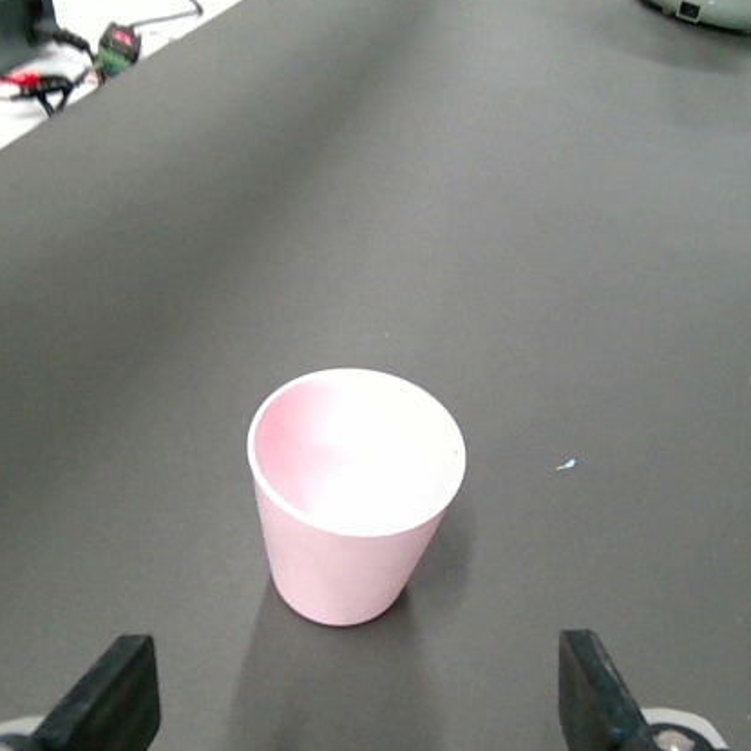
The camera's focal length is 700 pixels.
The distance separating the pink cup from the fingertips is 13 cm.
